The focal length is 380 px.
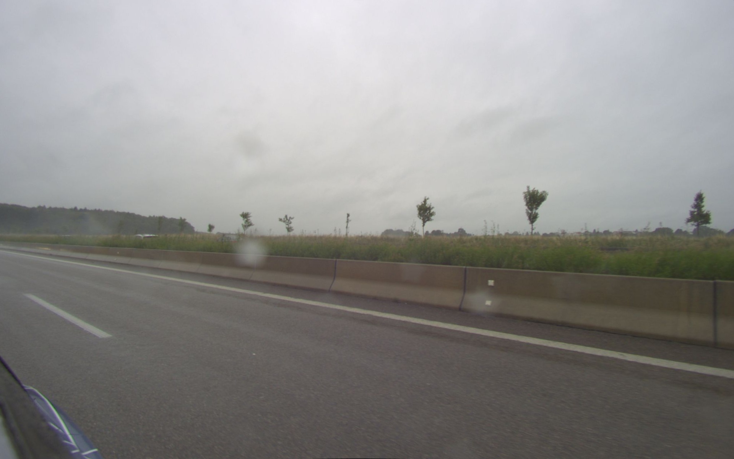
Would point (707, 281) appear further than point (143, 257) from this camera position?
No

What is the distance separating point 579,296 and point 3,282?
53.1 feet

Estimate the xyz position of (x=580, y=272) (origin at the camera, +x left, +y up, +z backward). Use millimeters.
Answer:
(-3492, -684, -6091)

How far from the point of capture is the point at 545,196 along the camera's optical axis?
3007cm

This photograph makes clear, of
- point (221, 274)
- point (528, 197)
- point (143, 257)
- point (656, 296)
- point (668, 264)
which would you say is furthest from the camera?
point (528, 197)

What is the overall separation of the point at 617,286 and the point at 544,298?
3.35 ft

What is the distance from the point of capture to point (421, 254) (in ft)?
28.5

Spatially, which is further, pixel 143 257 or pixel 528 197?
pixel 528 197

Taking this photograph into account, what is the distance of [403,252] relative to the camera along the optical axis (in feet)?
29.9

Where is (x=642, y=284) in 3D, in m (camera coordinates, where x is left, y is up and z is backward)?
(-4.03, -0.78, -5.47)

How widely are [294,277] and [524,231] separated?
22492 mm

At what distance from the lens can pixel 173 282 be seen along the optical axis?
38.9 feet

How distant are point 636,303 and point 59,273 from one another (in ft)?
61.7

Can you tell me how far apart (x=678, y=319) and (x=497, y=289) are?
97.1 inches

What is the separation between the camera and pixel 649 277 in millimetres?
5480

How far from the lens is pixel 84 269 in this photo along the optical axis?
56.6ft

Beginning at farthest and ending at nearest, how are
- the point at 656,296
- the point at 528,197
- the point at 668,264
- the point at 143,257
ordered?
the point at 528,197, the point at 143,257, the point at 668,264, the point at 656,296

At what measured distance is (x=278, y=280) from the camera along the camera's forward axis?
10.7 meters

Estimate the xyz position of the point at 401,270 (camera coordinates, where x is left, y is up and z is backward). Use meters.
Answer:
(-0.85, -0.89, -8.17)

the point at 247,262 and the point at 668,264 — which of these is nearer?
the point at 668,264

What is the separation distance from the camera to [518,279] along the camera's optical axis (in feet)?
21.7

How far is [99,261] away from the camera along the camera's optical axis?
21508 millimetres

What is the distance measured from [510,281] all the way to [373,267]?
3102mm
